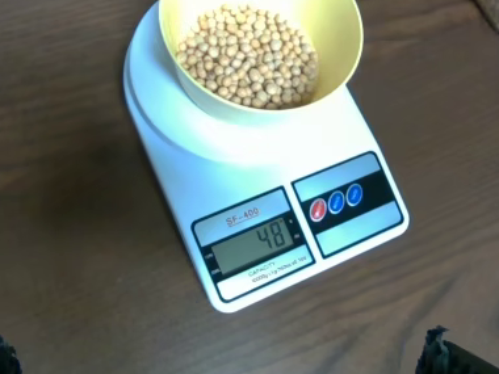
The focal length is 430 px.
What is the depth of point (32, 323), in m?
0.261
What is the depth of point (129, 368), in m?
0.261
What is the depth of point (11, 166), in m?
0.284
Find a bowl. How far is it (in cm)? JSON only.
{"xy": [314, 1], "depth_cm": 27.3}
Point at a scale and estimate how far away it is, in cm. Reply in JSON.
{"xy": [282, 193], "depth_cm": 28.1}
